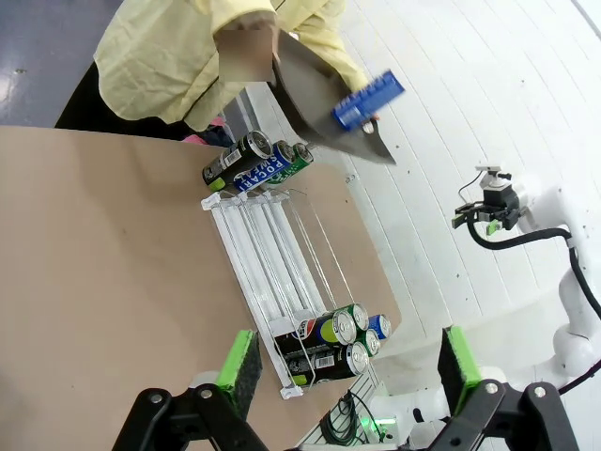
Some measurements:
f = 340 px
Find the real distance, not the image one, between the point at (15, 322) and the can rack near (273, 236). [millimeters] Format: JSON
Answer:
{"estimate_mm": 511}
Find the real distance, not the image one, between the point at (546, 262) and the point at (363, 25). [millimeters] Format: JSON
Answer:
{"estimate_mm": 1931}
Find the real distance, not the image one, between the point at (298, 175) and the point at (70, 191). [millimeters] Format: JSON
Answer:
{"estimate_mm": 617}
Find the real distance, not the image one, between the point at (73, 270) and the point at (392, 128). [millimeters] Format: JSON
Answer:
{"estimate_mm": 2035}
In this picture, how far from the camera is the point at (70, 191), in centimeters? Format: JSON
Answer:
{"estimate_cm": 38.3}
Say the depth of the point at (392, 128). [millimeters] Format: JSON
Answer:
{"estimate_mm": 2058}
